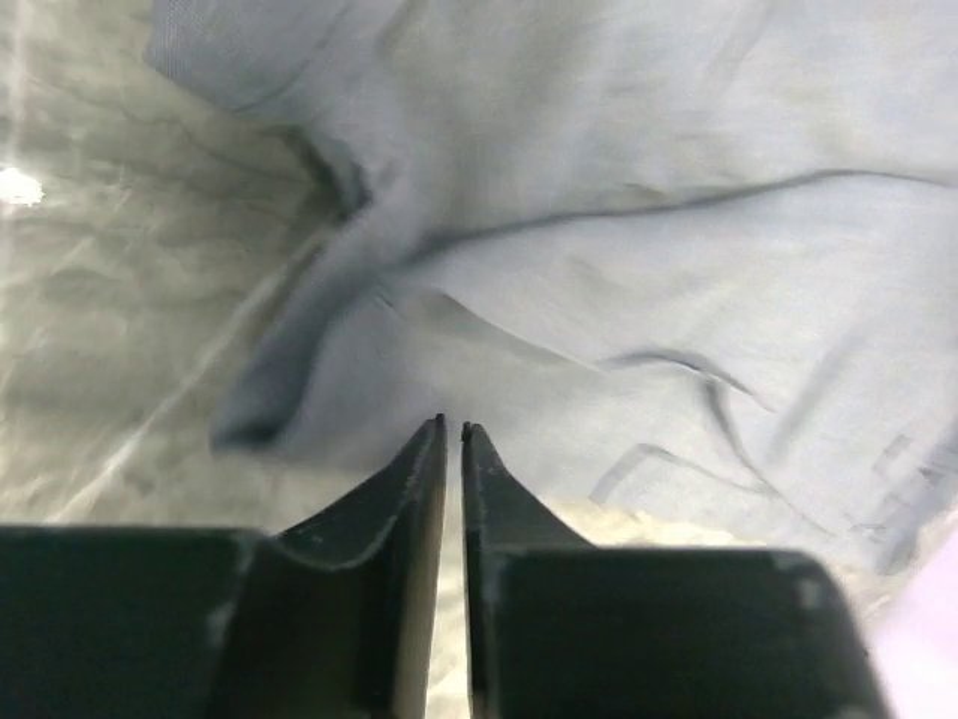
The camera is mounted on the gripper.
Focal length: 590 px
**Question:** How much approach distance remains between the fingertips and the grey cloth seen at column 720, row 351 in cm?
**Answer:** 6.5

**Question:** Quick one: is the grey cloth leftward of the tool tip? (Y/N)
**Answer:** N.

